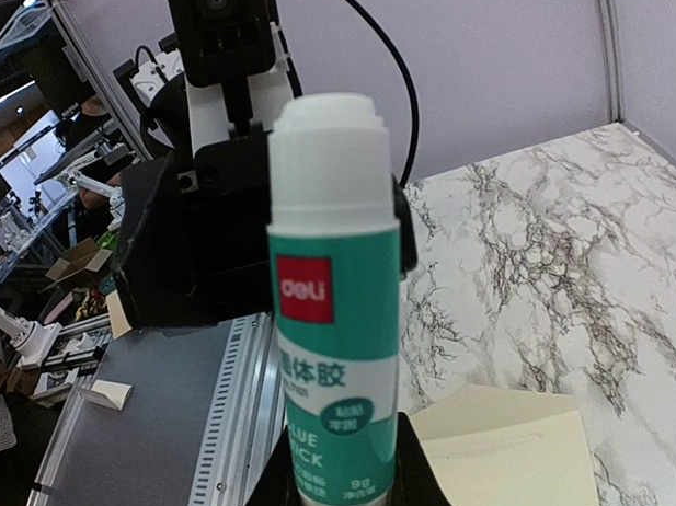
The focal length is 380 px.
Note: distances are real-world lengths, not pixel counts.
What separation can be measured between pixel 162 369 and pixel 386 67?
2.286 ft

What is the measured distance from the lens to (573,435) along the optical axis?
29.5 cm

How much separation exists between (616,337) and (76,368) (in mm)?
1028

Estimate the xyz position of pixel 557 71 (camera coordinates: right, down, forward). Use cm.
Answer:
(45.5, -37.1, 62.9)

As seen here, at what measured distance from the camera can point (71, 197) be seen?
2994 mm

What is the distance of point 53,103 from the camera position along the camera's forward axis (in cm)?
70.0

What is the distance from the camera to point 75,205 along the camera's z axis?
3.036 metres

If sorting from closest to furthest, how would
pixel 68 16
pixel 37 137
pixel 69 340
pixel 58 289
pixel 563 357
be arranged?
pixel 563 357 → pixel 68 16 → pixel 69 340 → pixel 58 289 → pixel 37 137

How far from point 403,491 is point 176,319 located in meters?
0.068

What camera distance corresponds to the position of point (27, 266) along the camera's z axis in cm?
258.0

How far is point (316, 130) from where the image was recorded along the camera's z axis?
0.149 feet

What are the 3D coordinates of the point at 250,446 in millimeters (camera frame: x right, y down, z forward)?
(-111, 249, 434)

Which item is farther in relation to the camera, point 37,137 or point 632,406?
point 37,137

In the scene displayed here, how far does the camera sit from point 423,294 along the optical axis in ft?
1.702

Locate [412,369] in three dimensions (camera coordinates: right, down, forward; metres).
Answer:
(0.090, 0.141, 0.437)

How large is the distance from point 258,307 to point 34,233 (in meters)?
3.532

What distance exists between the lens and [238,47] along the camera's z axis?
12.5 cm

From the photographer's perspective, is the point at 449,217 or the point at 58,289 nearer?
the point at 449,217

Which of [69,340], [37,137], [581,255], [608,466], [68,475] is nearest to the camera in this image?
[608,466]

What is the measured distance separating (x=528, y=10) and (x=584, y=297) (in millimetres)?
544

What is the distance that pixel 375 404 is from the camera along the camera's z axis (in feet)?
0.175

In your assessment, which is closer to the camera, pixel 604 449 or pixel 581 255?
pixel 604 449

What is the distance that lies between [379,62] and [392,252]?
70.2 centimetres
